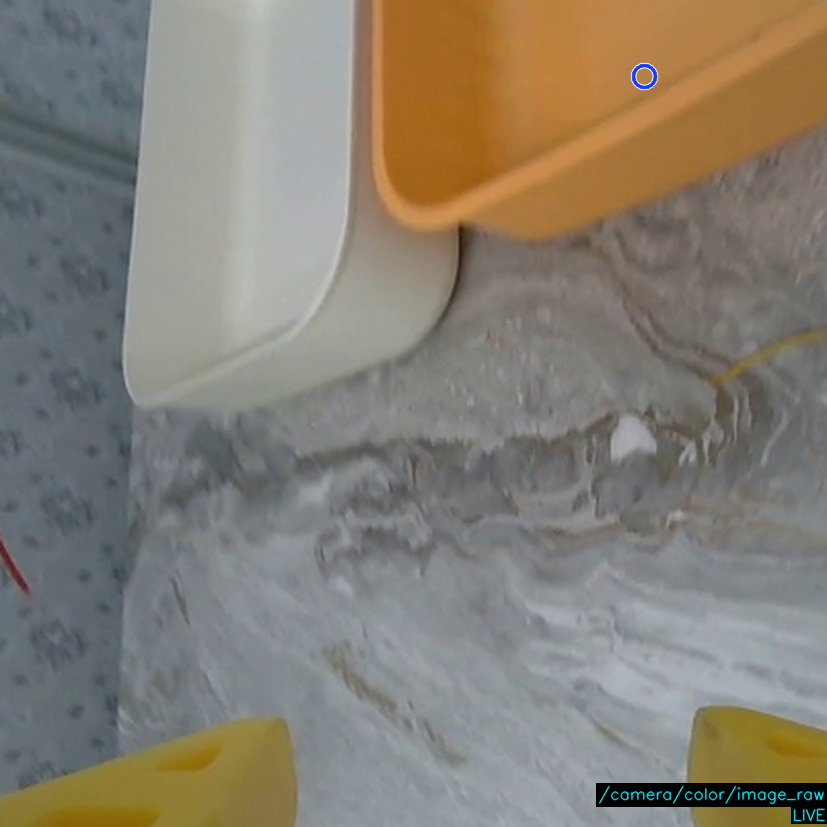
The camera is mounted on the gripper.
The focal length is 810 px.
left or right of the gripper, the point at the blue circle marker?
right
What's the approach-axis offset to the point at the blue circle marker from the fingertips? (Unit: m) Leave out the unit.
0.287
